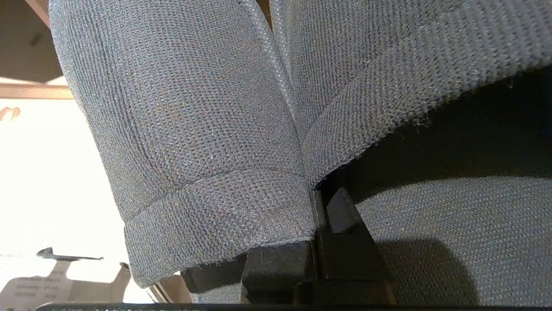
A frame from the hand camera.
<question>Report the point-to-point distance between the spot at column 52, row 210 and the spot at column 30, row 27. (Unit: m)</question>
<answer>~0.540 m</answer>
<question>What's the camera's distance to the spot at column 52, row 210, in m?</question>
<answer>~0.680 m</answer>
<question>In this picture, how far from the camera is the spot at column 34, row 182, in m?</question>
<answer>~0.703 m</answer>
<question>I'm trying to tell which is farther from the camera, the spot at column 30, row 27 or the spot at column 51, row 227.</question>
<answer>The spot at column 30, row 27</answer>
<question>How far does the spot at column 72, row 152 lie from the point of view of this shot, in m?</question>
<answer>~0.735 m</answer>
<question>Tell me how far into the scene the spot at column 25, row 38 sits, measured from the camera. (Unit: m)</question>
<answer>~0.783 m</answer>
